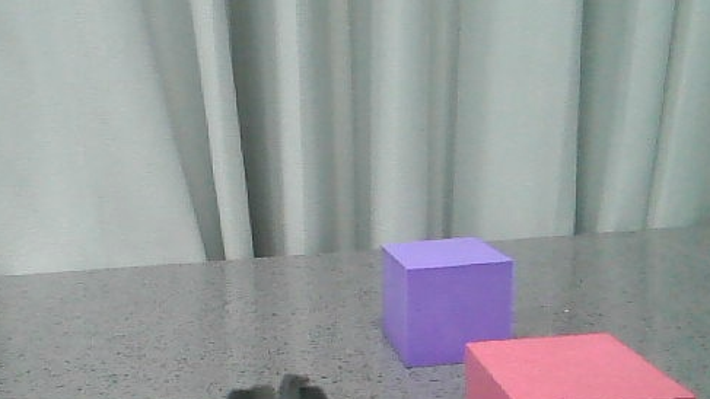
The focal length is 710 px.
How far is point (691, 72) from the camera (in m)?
0.651
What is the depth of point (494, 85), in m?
0.657
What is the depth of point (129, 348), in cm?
47.1
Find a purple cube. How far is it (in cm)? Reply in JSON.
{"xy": [445, 287], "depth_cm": 40.3}
